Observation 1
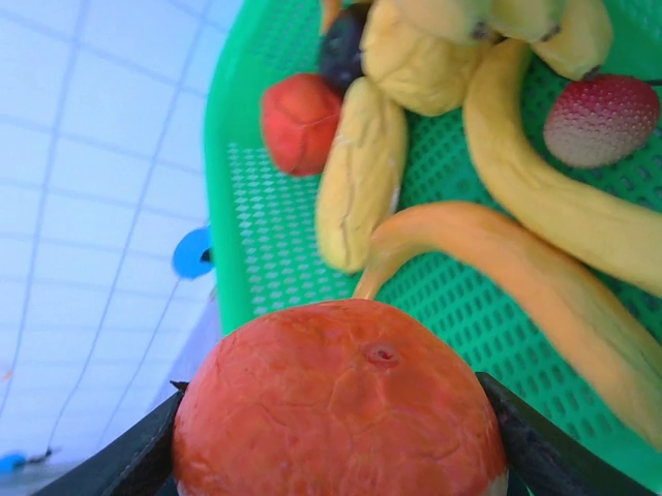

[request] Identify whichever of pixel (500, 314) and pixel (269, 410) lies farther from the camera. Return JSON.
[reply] {"result": "pixel (500, 314)"}
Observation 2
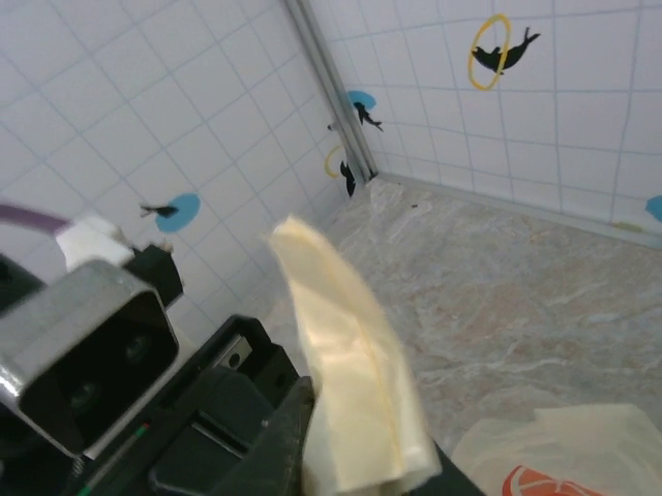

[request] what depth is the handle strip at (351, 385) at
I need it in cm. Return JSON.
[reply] {"result_cm": 7.6}
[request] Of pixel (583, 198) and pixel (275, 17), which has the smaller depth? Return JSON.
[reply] {"result": "pixel (583, 198)"}
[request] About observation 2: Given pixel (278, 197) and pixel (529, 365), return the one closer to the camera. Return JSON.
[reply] {"result": "pixel (529, 365)"}
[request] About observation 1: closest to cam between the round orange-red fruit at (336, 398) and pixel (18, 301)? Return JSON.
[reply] {"result": "round orange-red fruit at (336, 398)"}
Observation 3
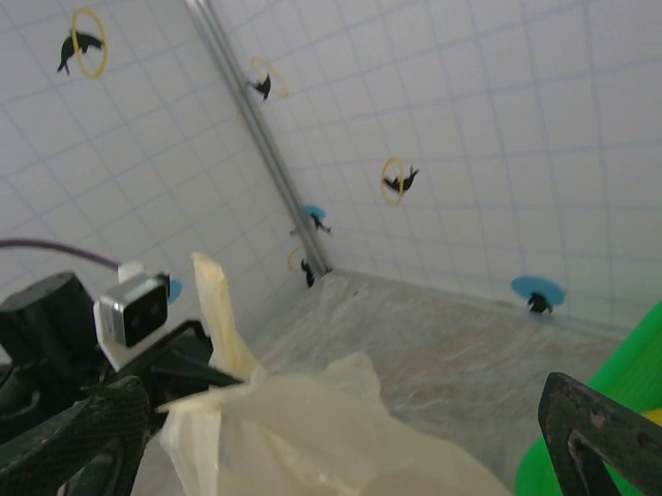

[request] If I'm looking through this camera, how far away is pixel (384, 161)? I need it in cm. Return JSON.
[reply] {"result_cm": 75.6}
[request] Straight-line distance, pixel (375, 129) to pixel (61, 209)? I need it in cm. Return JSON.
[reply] {"result_cm": 58.2}
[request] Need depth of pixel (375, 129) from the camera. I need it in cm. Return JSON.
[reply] {"result_cm": 72.4}
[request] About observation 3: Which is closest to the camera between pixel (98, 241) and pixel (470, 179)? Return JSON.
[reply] {"result": "pixel (470, 179)"}
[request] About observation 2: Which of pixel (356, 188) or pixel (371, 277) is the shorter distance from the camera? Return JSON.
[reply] {"result": "pixel (371, 277)"}
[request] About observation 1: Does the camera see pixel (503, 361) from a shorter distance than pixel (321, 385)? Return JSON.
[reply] {"result": false}
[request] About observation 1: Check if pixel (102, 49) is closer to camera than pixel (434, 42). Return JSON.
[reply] {"result": false}
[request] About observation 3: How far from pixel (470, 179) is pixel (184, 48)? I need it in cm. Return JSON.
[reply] {"result_cm": 63.1}
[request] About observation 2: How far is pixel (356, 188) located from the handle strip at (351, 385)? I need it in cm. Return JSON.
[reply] {"result_cm": 87.0}
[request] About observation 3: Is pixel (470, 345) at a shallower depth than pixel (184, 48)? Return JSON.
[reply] {"result": true}
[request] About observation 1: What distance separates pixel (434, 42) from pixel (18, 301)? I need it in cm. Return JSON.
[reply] {"result_cm": 50.0}
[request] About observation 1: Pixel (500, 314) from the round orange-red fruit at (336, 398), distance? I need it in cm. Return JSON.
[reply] {"result_cm": 16.3}
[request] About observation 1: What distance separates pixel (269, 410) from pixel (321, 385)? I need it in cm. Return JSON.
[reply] {"result_cm": 0.9}
